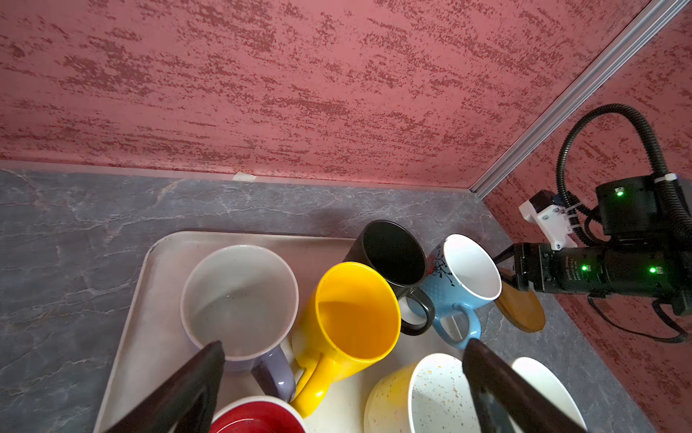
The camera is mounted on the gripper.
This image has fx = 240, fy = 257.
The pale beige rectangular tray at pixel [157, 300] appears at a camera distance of 240 millimeters.
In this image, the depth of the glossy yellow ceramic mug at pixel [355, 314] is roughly 264 millimeters.
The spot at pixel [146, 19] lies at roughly 233 millimeters from the camera.
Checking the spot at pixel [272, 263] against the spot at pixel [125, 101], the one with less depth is the spot at pixel [272, 263].
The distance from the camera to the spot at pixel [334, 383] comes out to 254 millimeters.
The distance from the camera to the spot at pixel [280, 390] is 176 millimeters.
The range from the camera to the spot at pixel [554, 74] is 472 millimeters.
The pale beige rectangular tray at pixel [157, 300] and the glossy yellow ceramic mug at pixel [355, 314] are 200 millimeters apart.
